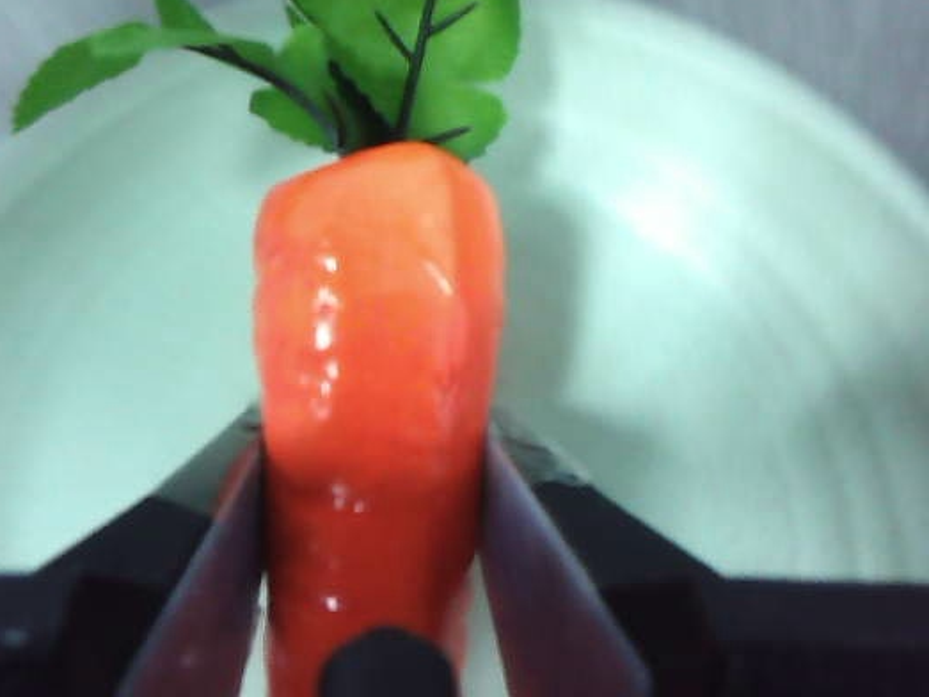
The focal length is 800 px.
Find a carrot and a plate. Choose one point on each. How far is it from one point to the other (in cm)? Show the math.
Carrot: pixel (379, 244), depth ~ 11.1 cm
Plate: pixel (718, 331), depth ~ 14.4 cm
Offset across the image ~ 6.3 cm
Depth offset = 14.4 - 11.1 = 3.3 cm
Straight-line distance = sqrt(offset across the image**2 + depth offset**2) = sqrt(6.3**2 + 3.3**2) = 7.1 cm
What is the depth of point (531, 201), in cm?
16.1
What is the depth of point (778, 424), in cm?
13.7
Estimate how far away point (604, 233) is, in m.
0.15
